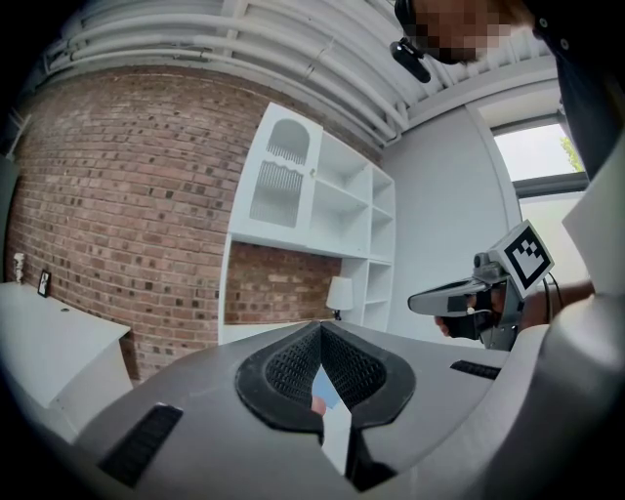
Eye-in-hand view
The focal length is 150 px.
Subtracting the depth of point (185, 195) from that of point (330, 259) gives 46.1cm.
In this photo, of point (235, 299) and point (410, 207), the more distant one is point (410, 207).
Out of point (364, 260) and point (408, 197), the one further from the camera is point (408, 197).
The camera is separated from point (283, 252) by 86.9cm.
In the real scene, point (408, 197) and point (330, 259) are separated by 94.3cm, point to point.
